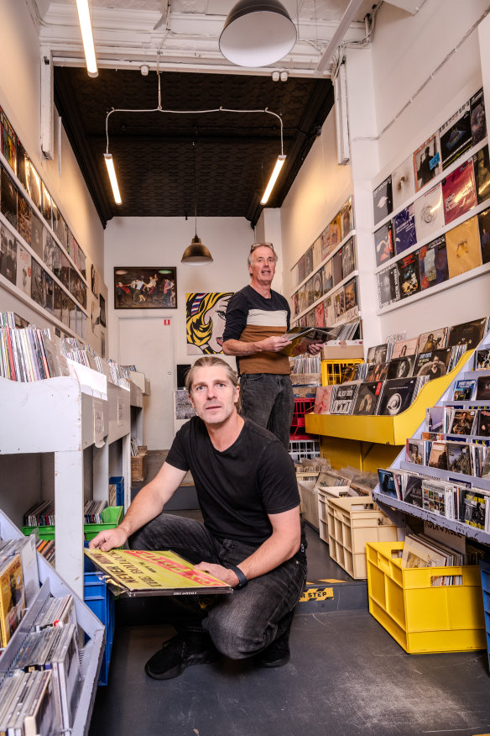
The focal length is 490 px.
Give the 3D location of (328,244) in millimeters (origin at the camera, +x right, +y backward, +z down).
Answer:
(860, -5051, -1274)

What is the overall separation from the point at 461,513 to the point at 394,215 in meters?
2.67

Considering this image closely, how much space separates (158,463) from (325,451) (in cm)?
216

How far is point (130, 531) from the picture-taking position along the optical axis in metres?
1.79

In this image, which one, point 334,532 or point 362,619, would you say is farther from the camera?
point 334,532

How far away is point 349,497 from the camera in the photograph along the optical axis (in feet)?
8.48

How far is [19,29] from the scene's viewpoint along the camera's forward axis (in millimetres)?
3553

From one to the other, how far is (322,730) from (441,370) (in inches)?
69.4

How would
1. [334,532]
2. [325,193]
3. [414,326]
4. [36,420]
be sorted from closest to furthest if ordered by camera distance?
[36,420]
[334,532]
[414,326]
[325,193]

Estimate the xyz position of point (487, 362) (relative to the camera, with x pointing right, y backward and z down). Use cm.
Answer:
(108, -219, -2)

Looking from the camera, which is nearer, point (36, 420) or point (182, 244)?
point (36, 420)

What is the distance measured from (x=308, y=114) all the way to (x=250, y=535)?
198 inches

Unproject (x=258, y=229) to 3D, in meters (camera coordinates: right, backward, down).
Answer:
(0.22, -8.34, -2.35)

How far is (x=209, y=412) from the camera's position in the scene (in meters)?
1.78

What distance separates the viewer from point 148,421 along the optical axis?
7.95 meters

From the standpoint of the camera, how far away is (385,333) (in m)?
4.00

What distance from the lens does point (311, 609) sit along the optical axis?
221 centimetres

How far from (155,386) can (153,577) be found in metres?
6.89

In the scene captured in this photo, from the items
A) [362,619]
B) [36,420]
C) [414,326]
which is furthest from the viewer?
[414,326]

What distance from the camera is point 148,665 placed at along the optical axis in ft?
5.64

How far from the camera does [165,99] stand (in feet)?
17.4

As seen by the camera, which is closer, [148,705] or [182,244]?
[148,705]

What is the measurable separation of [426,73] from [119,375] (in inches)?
124
